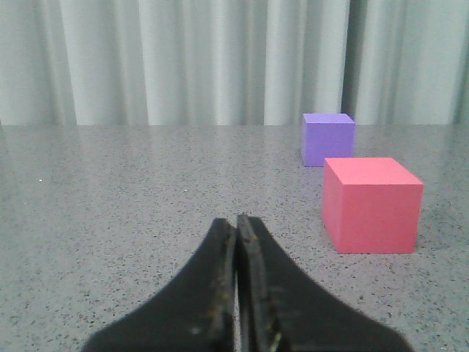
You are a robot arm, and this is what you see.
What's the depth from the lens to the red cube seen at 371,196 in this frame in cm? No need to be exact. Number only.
27

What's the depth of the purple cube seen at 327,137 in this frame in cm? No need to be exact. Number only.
46

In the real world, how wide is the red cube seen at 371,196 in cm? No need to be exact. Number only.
8

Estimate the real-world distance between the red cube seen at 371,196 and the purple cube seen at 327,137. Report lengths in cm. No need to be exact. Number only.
20

